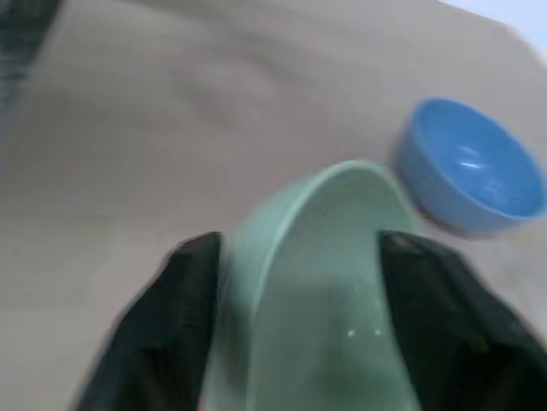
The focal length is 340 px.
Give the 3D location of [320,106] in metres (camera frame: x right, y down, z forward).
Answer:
(0.051, -0.097, 0.332)

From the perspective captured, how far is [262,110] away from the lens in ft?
0.99

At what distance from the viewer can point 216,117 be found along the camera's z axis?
281mm

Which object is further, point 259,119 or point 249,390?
point 259,119

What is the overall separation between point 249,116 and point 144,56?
4.16 inches

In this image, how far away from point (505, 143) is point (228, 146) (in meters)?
0.25

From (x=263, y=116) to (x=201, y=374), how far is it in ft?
0.84

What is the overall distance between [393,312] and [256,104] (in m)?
0.25

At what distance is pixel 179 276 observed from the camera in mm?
69

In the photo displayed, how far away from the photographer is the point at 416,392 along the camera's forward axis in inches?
3.04

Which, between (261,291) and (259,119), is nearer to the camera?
(261,291)

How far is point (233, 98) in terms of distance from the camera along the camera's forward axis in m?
0.30

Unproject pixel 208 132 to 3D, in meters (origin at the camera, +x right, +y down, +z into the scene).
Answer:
(-0.048, -0.058, 0.270)

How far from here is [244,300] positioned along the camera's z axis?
77mm

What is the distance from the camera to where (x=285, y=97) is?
1.057 feet

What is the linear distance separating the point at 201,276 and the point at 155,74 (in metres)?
0.26

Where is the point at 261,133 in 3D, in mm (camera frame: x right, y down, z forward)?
(-6, -61, 288)

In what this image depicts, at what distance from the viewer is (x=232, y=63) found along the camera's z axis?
1.063 feet

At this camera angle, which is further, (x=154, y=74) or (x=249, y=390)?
(x=154, y=74)

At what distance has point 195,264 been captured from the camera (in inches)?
2.85
